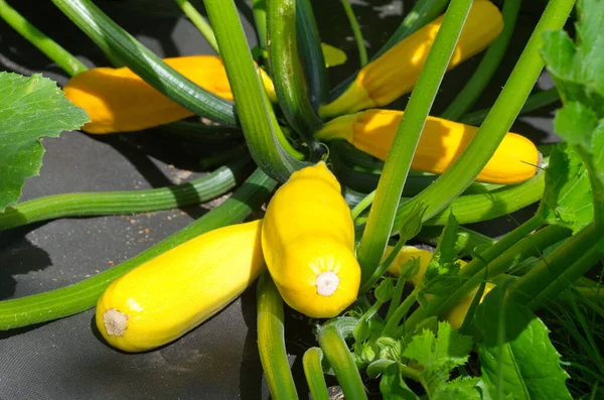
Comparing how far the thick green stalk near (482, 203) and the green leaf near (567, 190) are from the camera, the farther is the thick green stalk.
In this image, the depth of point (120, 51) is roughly 1.001 m.
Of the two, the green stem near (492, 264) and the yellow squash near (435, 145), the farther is the yellow squash.
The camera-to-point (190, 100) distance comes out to 1.039 m.
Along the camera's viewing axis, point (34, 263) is 0.997 m out.
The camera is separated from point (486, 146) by 0.860 m.
